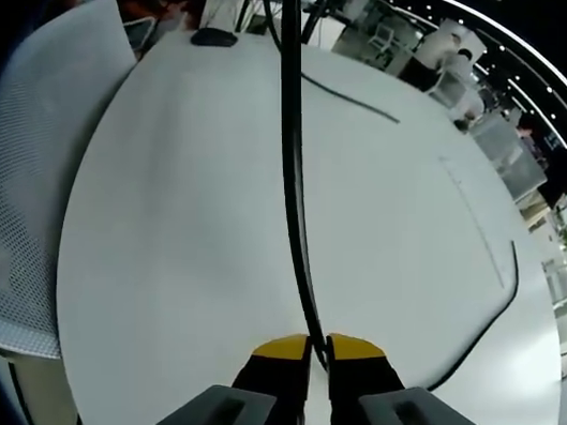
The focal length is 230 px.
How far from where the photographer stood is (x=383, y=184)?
0.26 meters

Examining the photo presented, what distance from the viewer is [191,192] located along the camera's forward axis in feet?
0.58

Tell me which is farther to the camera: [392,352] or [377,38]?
[377,38]

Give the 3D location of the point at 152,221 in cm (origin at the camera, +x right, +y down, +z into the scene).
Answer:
(-10.0, 0.5, 15.2)

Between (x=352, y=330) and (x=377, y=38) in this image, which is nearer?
(x=352, y=330)

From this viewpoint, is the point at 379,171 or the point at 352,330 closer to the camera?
the point at 352,330

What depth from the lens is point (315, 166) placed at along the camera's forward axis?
235mm

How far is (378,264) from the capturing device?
191 mm

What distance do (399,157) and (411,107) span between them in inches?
13.03

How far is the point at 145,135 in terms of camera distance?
0.19 meters

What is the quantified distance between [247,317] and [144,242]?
0.297 feet

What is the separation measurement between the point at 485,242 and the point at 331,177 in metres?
0.33

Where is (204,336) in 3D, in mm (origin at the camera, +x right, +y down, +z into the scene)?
(-52, 76, 122)

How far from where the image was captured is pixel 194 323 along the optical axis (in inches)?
4.90

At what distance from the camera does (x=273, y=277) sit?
0.518 feet

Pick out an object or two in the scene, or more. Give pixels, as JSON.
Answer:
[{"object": "cable", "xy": [293, 173]}]

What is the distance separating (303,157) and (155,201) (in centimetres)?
15.3

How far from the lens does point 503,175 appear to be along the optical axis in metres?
1.51
